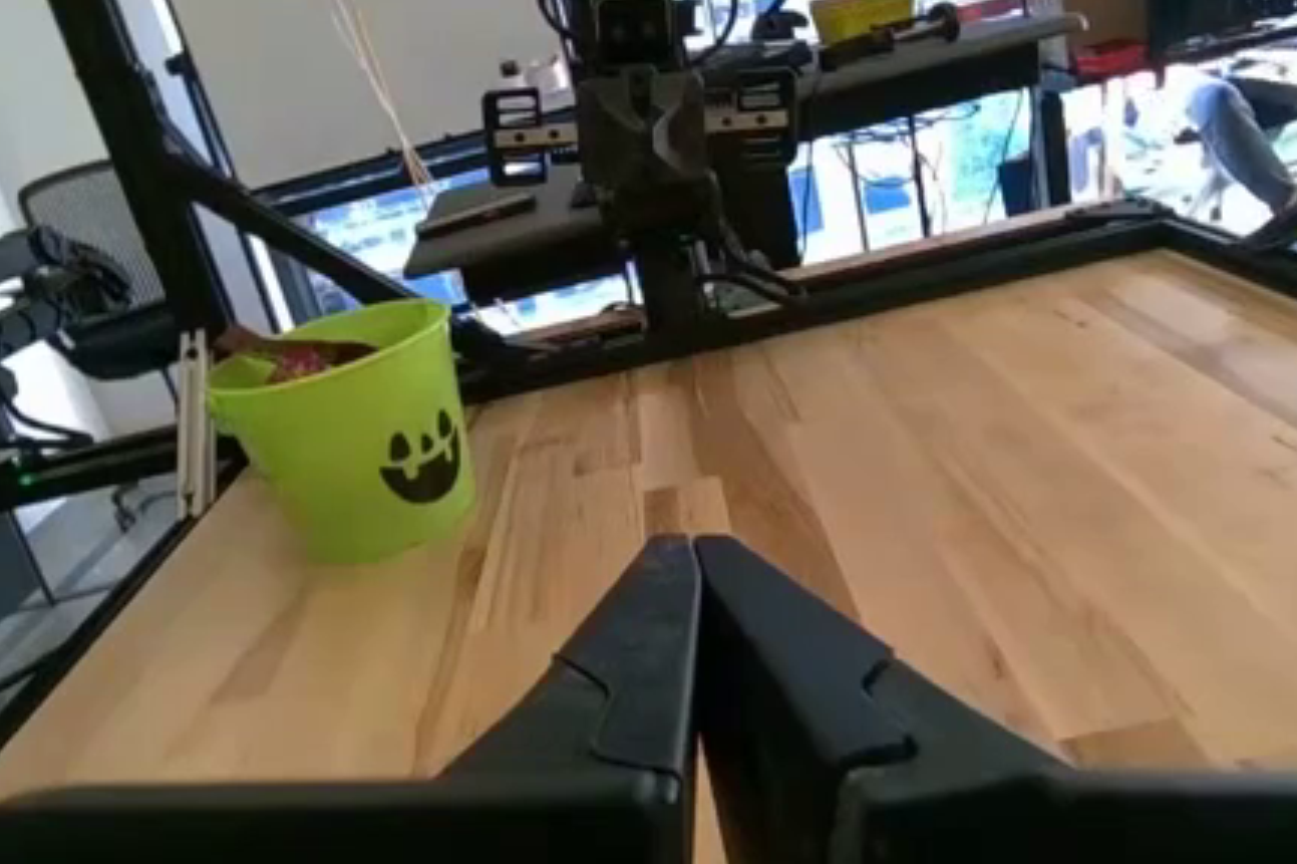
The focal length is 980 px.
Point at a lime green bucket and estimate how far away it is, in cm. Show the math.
Position in the image: (350, 435)
Opposite edges: (260, 469), (459, 402)
Span in pixels = √((459 - 260)² + (469 - 402)²) = 210 px
True span ≈ 11.6 cm
Distance from the camera = focal length × true span / span in pixels = 980 × 11.6 / 210 = 54.1 cm
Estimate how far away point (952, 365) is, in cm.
61.7
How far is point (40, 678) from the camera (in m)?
0.51
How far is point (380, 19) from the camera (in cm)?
312.1
